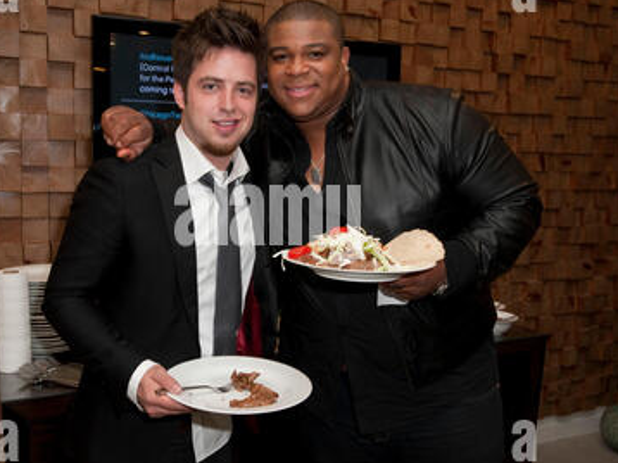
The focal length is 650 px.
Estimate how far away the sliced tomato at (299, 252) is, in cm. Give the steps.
Edges: (287, 254), (311, 250)
True size ≈ 6.7 cm
Size in pixels = √((311 - 287)² + (254 - 250)²) = 24 px
Depth = focal length × true size / size in pixels = 650 × 6.7 / 24 = 181.5 cm
